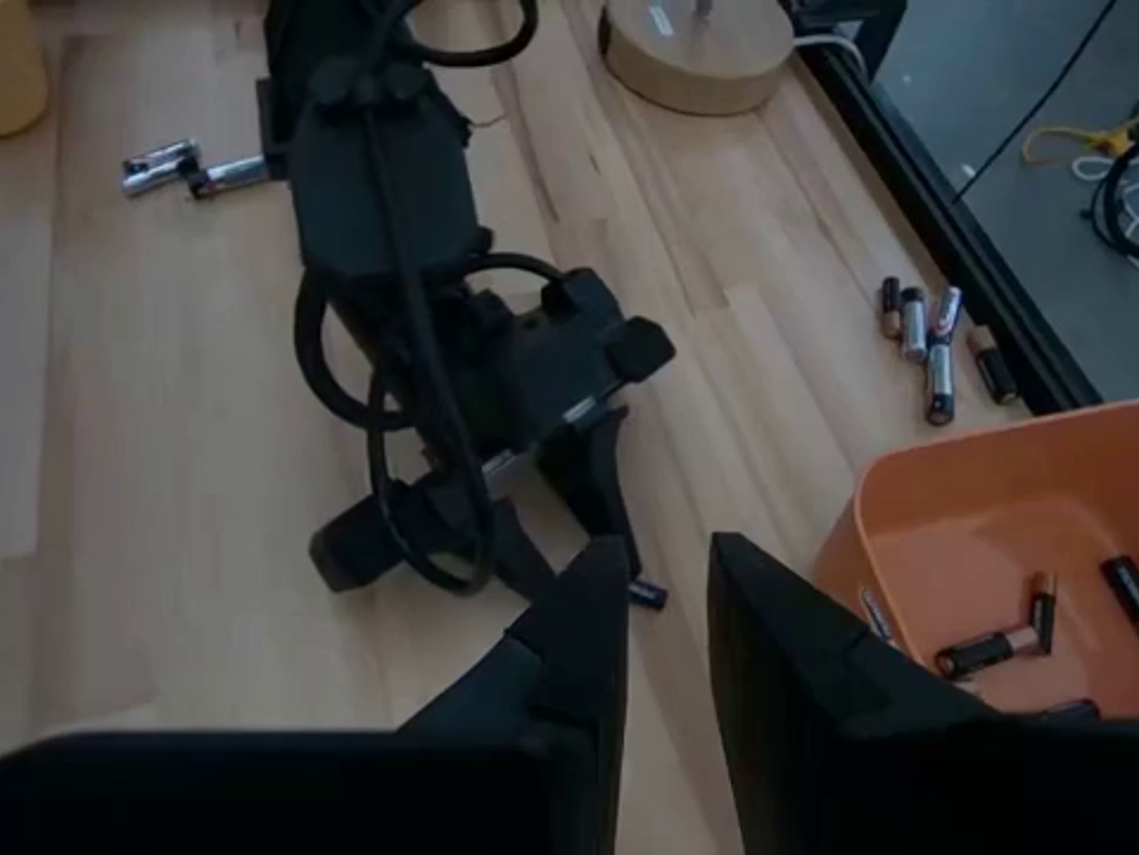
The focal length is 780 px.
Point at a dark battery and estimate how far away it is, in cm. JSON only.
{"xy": [1123, 578], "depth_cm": 39.1}
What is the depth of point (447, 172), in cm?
25.8
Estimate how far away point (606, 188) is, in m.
0.50
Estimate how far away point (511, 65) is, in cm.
54.8
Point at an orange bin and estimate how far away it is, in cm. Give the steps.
Position in the image: (1054, 495)
Edge pixels: (1070, 414), (1070, 699)
Span in the image = 699 - 414 = 285 px
Real span ≈ 13.7 cm
Depth = focal length * real span / span in the image = 780 * 13.7 / 285 = 37.5 cm
